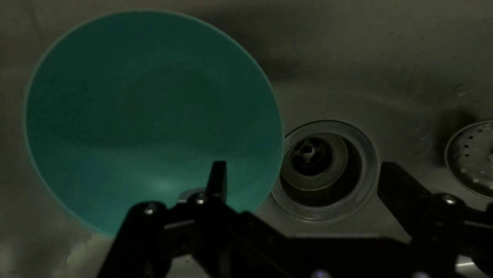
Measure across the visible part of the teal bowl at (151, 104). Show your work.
Actual size ≈ 16.5 cm
Edges: (26, 139), (274, 96)
Apparent size = √((274 - 26)² + (139 - 96)²) = 252 px
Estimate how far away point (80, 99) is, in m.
0.206
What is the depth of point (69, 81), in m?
0.193
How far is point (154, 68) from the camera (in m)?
0.220
